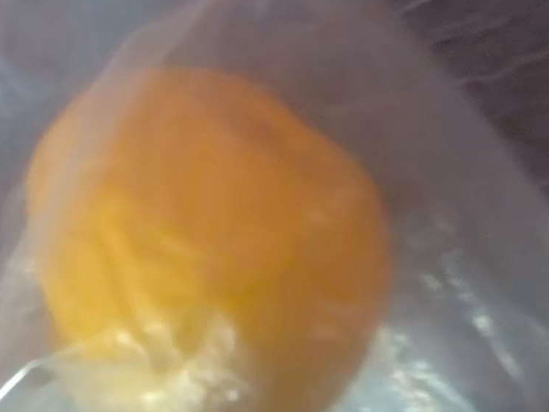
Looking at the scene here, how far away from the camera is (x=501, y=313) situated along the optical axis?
0.407 ft

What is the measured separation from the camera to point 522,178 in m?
0.115

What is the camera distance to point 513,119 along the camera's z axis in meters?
0.113

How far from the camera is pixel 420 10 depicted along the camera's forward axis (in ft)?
0.375

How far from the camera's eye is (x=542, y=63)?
10.9 cm

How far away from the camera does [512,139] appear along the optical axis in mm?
114

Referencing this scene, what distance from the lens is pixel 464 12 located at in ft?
0.367

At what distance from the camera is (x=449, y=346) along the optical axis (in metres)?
0.128
